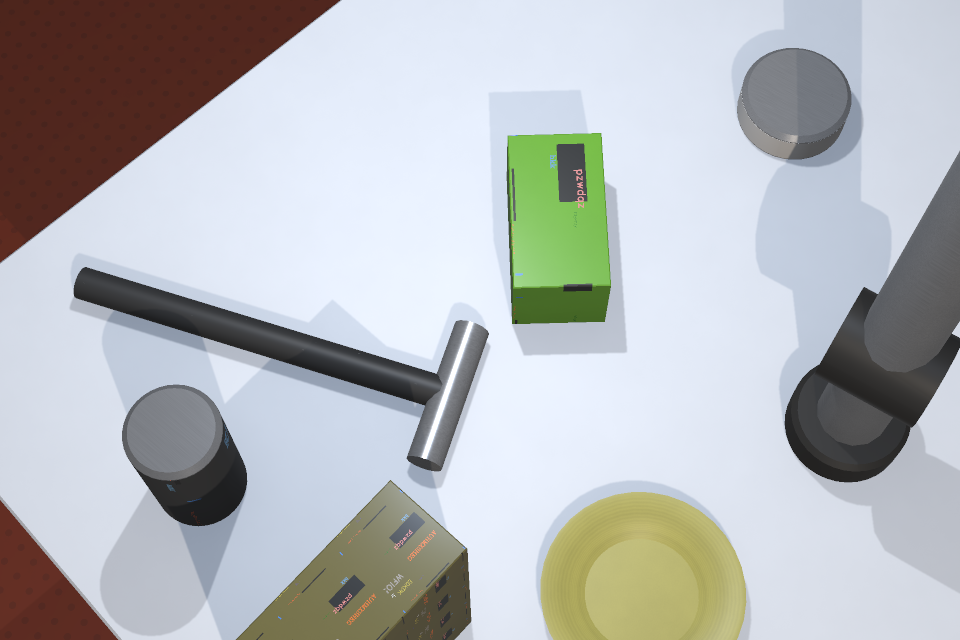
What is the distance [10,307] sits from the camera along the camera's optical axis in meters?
1.20

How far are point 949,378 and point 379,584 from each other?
496mm

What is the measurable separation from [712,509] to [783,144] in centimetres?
29.2

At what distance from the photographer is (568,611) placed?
3.616 feet

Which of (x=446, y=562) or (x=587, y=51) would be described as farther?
(x=587, y=51)

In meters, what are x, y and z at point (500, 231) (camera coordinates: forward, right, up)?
(1.226, 0.016, 0.068)

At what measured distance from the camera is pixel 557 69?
1.28 m

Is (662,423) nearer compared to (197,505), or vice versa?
(197,505)

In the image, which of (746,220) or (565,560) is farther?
(746,220)

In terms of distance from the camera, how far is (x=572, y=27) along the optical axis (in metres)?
1.29

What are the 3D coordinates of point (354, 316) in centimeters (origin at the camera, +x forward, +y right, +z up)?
(119.9, -9.5, 0.3)

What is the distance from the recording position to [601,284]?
1.13 m

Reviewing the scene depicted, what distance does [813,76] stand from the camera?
1.24 metres

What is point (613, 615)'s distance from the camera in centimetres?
110.8

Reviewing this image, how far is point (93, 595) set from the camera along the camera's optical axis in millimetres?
1119

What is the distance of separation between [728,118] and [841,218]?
0.396 feet

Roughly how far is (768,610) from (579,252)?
0.28 meters

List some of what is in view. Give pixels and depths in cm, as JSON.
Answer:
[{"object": "hammer", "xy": [314, 354], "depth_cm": 116.1}, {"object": "box", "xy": [557, 228], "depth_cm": 115.0}]
